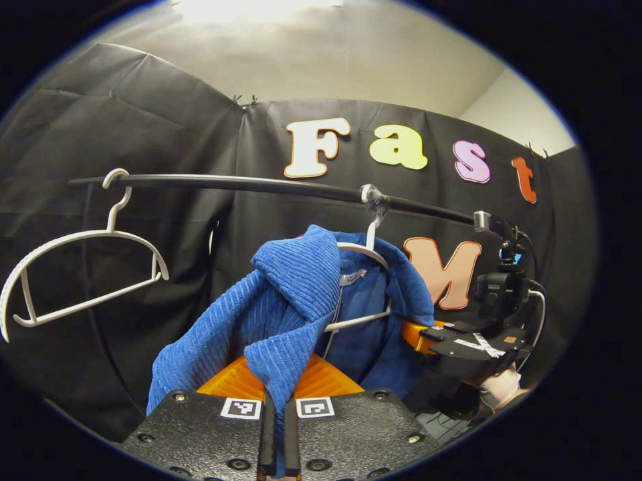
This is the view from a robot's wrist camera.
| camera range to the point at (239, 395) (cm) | 7 |
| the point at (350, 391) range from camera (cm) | 8 |
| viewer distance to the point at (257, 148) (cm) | 78 |
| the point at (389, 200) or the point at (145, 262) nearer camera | point at (389, 200) |
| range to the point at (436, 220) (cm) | 68 |
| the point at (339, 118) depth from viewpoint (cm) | 74 |
